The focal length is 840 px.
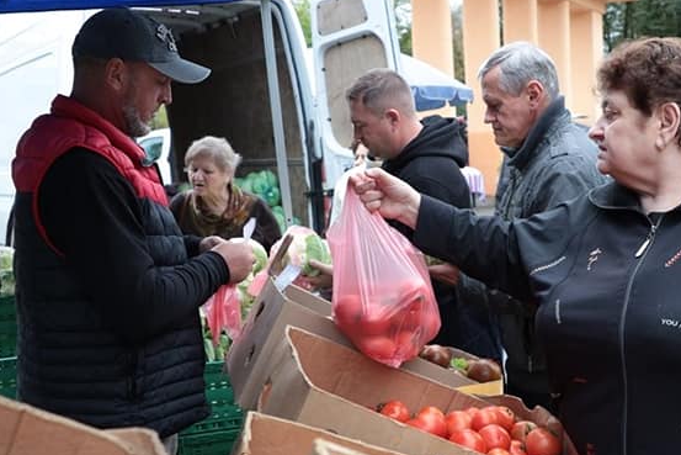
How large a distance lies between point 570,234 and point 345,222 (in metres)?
0.75

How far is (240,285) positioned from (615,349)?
2.28 meters

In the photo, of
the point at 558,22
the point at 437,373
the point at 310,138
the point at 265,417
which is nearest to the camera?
the point at 265,417

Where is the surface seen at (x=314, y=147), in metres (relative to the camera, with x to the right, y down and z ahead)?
(-0.16, -0.51, 5.37)

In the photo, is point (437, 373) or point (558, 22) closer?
point (437, 373)

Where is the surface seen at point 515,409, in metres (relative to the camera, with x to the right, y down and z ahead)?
(0.55, 0.57, 2.59)

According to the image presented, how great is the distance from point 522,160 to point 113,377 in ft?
5.50

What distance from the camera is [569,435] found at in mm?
2235

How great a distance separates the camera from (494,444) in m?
2.29

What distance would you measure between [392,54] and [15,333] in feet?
12.1

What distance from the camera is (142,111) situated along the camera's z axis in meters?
2.57

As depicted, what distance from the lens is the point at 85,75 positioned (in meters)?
2.46

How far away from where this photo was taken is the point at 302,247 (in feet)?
11.1

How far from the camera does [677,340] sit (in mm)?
1891

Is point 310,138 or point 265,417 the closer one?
point 265,417

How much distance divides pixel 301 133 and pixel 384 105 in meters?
1.64

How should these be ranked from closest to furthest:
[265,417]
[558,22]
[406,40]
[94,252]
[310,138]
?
[265,417], [94,252], [310,138], [558,22], [406,40]

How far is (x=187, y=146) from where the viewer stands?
25.6 feet

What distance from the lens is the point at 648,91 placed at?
2.07 m

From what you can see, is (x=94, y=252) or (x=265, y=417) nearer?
(x=265, y=417)

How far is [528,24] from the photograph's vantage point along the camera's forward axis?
66.0ft

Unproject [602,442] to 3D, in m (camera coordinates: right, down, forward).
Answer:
(0.66, 0.54, 2.06)

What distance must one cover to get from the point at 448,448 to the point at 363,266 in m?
0.75
